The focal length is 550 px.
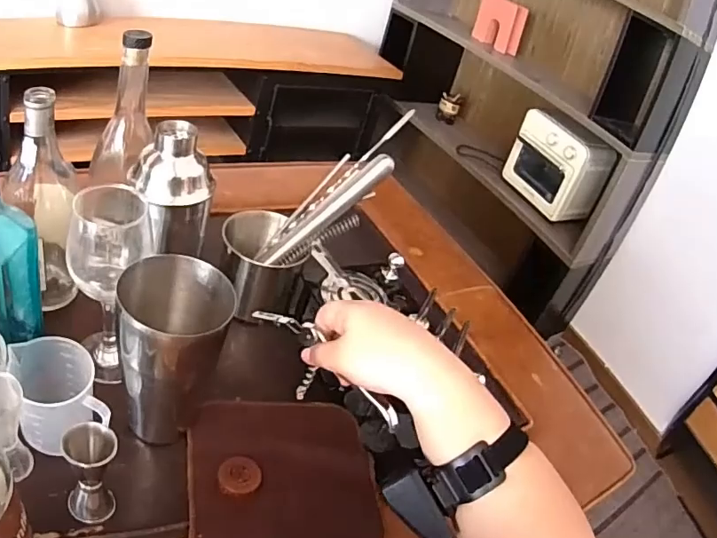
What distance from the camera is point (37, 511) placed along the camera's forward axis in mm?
360

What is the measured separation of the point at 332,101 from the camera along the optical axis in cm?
179.0

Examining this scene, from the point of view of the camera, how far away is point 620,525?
164.4cm

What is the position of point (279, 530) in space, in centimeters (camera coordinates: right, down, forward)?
(-5.6, 22.6, 43.1)

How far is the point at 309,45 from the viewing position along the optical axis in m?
1.653

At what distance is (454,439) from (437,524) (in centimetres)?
6.8

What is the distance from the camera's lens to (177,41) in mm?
1518

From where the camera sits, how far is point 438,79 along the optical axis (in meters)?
2.235

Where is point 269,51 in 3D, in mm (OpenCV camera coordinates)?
(-258, -680, 1603)

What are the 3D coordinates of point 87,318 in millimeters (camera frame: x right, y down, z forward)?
(-289, 57, 537)

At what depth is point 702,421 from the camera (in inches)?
62.46

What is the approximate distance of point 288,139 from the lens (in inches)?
69.79

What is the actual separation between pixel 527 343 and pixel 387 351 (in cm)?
42.6

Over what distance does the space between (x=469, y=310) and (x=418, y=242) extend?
0.498ft

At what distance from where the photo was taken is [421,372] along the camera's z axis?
1.317 feet
